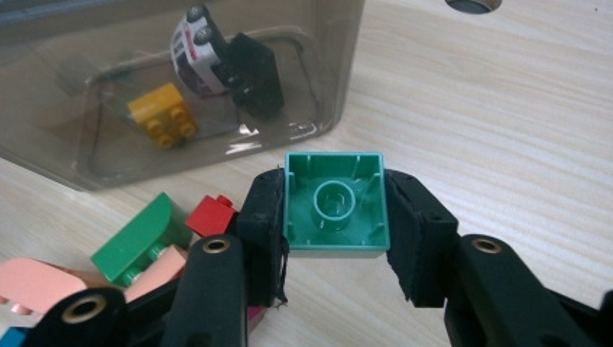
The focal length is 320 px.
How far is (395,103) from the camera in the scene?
0.757ft

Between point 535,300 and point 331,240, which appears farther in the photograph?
point 331,240

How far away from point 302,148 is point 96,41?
132mm

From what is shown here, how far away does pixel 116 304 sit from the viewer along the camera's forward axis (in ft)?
0.187

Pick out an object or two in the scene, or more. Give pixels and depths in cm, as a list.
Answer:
- bin [328, 80]: 16.7 cm
- yellow brick [162, 112]: 15.7 cm
- green square brick [334, 203]: 11.2 cm
- small white toy car [198, 46]: 12.7 cm

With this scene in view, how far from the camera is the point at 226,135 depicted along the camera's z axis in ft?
0.618

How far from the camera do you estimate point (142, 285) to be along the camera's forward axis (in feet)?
0.433

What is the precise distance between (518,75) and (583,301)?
159mm

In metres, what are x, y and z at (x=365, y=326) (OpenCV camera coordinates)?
(0.030, 0.079, 0.162)

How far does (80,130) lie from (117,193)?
0.224ft

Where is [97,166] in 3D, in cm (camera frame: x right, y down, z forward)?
(-12.4, -0.4, 18.5)

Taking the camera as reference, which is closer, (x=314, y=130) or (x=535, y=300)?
(x=535, y=300)

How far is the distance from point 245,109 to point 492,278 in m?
0.142

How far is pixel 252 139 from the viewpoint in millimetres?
200

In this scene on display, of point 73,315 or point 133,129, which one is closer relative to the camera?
point 73,315

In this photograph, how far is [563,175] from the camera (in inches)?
7.61

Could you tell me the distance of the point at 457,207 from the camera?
189mm

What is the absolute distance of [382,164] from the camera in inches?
4.06
